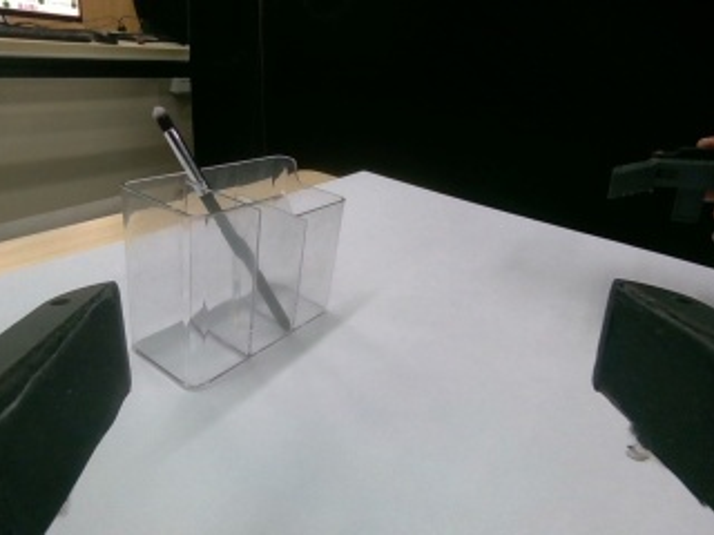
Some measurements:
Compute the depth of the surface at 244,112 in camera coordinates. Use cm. 145.6 centimeters
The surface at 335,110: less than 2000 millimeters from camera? Yes
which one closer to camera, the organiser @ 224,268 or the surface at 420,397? The organiser @ 224,268
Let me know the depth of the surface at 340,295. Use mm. 377 millimeters
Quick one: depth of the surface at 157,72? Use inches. 47.5 inches
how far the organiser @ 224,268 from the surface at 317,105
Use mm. 1369 millimeters
